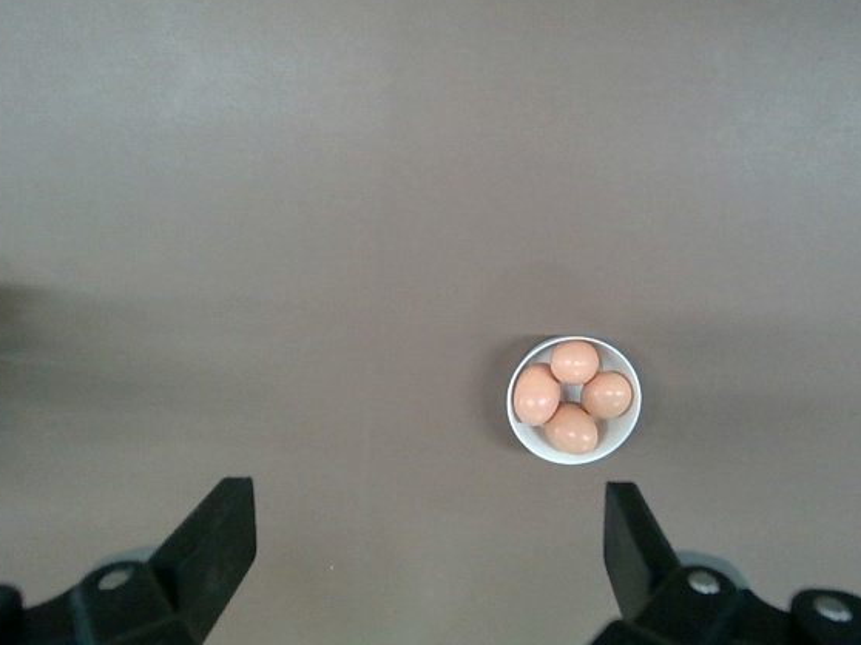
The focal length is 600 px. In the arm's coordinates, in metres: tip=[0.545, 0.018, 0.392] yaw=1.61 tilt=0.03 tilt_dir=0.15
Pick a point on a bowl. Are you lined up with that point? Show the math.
Bowl: pixel (574, 400)
Spot straight below the gripper: (457, 280)
Offset right in the picture: about 0.107 m
Offset up in the picture: about -0.108 m
Picture right, in the arm's axes = (cos(yaw), sin(yaw)) = (cos(1.61), sin(1.61)) = (-0.039, 0.999)
Picture up, in the arm's axes = (-sin(yaw), cos(yaw)) = (-0.999, -0.039)
Move = offset right * picture right + offset up * picture up = 0.107 * (-0.039, 0.999) + (-0.108) * (-0.999, -0.039) = (0.104, 0.111) m
New position = tip + move = (0.545, 0.018) + (0.104, 0.111) = (0.649, 0.129) m
Distance to move = sqrt(0.104^2 + 0.111^2) = 0.152 m
Lined up (within 0.02 m)? 0.152 >= 0.02, so no
